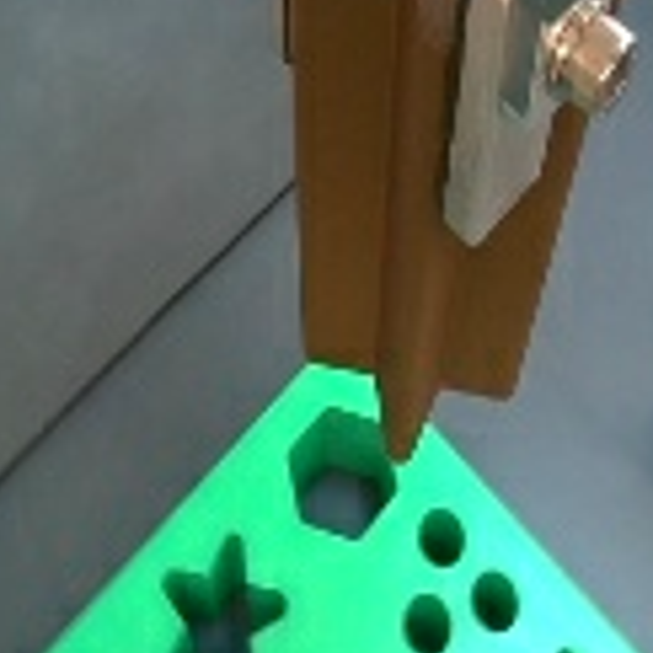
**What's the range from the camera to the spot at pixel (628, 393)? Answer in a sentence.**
The range from the camera to the spot at pixel (628, 393) is 471 millimetres.

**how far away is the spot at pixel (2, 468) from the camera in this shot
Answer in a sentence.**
By my estimate, the spot at pixel (2, 468) is 452 millimetres from the camera.

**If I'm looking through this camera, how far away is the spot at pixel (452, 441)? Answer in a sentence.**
The spot at pixel (452, 441) lies at roughly 460 millimetres from the camera.

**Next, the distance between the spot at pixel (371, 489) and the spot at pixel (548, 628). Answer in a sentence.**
Going straight from the spot at pixel (371, 489) to the spot at pixel (548, 628) covers 112 millimetres.

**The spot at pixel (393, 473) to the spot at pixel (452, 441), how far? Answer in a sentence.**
The distance separating the spot at pixel (393, 473) and the spot at pixel (452, 441) is roughly 60 millimetres.

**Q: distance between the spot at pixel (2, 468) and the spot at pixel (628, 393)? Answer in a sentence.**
The segment joining the spot at pixel (2, 468) and the spot at pixel (628, 393) has a length of 345 millimetres.

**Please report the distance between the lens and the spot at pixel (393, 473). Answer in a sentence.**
The distance from the camera to the spot at pixel (393, 473) is 412 millimetres.

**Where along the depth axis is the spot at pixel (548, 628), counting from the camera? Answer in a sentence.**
The spot at pixel (548, 628) has a depth from the camera of 372 millimetres.

